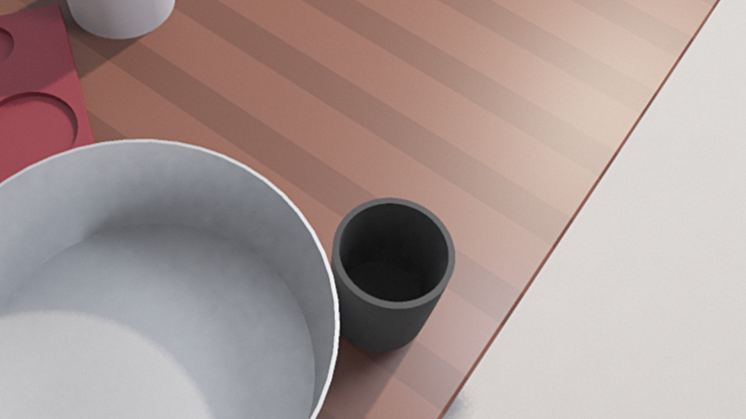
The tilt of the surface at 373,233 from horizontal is 88°.
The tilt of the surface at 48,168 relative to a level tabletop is 86°.
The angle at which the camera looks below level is 60°.
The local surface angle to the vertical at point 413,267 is 3°.
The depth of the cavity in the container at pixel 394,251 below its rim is 2.2in.
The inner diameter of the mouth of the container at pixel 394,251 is 1.8in.
